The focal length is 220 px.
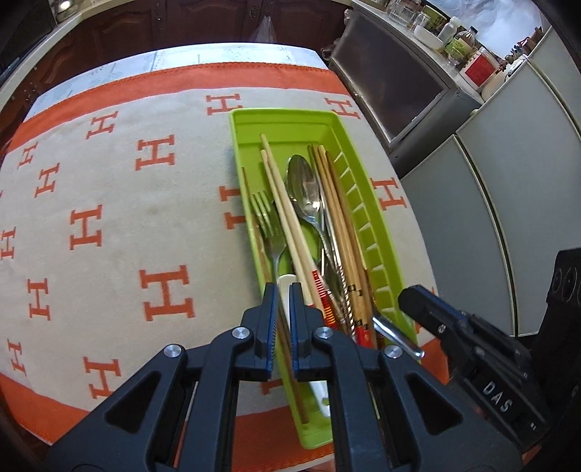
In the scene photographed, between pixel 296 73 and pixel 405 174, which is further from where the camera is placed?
pixel 405 174

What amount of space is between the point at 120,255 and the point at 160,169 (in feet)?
0.310

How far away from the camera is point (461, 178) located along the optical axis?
0.428m

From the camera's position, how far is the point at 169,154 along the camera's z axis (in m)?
0.207

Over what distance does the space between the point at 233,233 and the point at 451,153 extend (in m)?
0.584

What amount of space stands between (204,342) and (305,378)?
0.402 feet

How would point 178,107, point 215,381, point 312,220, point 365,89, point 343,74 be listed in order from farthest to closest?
point 343,74 → point 365,89 → point 178,107 → point 312,220 → point 215,381

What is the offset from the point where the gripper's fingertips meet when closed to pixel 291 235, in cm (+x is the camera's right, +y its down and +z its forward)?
(0.6, -2.9, 5.3)

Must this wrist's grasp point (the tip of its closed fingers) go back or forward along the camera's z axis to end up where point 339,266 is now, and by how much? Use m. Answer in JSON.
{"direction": "forward", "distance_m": 0.055}

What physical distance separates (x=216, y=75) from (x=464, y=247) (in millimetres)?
659

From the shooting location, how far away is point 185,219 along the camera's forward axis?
0.188 meters

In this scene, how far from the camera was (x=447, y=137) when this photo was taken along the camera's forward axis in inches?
19.25

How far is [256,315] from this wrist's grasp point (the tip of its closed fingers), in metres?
0.040

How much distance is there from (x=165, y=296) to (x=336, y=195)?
0.606 ft

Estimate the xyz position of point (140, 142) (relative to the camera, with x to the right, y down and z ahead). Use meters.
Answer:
(-0.164, -0.097, 0.203)

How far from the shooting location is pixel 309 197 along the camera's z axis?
20.1 centimetres

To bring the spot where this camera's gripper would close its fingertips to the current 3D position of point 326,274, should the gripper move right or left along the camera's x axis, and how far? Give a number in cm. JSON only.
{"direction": "right", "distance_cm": 3.7}

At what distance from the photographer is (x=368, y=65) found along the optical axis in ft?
2.015

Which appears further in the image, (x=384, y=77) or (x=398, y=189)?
(x=384, y=77)

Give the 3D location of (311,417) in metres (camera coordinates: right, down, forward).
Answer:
(0.024, 0.171, 0.146)

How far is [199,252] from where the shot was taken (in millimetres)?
182

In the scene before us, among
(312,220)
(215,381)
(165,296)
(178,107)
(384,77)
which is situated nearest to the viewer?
(215,381)

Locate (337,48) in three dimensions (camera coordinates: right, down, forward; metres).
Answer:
(0.233, -0.794, 0.731)

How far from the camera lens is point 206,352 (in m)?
0.071

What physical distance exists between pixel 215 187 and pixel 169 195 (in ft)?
0.154

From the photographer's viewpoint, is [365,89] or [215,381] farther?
[365,89]

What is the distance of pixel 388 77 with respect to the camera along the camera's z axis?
0.556m
